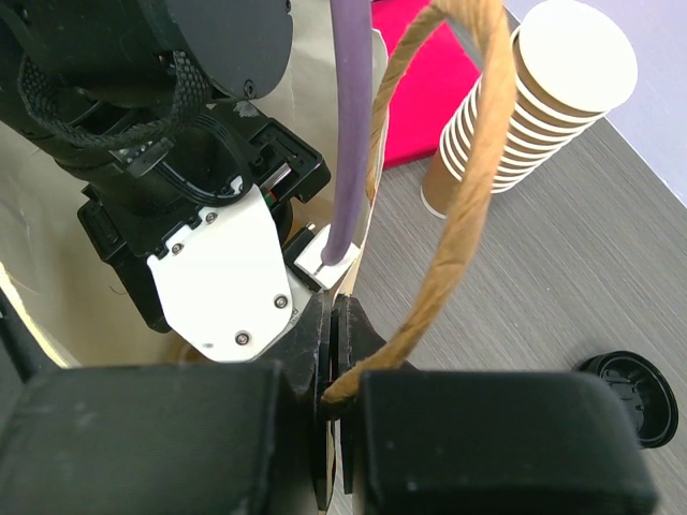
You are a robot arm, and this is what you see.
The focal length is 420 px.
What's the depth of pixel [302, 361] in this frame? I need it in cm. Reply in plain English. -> The distance between the lens and pixel [302, 361] is 8.8 cm.
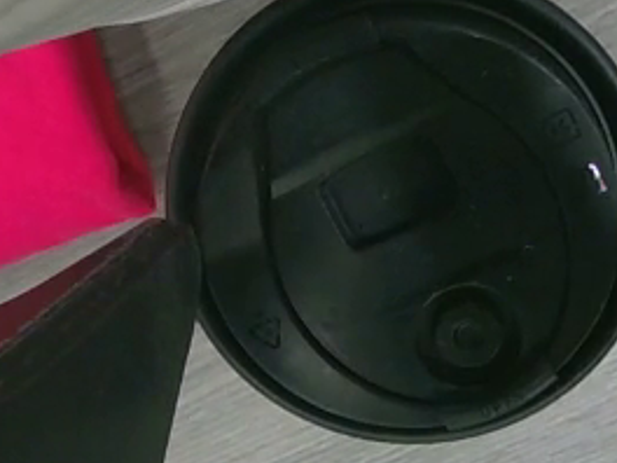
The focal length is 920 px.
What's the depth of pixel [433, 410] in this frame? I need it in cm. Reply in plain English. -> The distance between the lens and pixel [433, 410] is 15.8 cm.
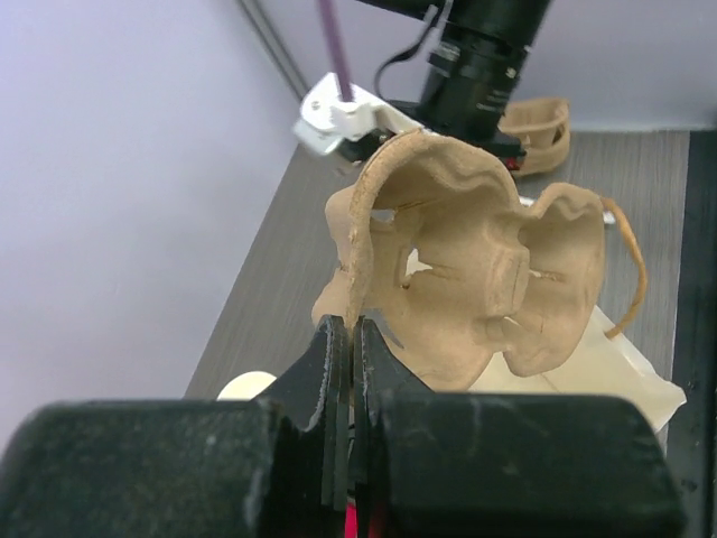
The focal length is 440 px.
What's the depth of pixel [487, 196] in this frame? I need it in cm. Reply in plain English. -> The distance between the lens and pixel [487, 196] is 18.0 cm.
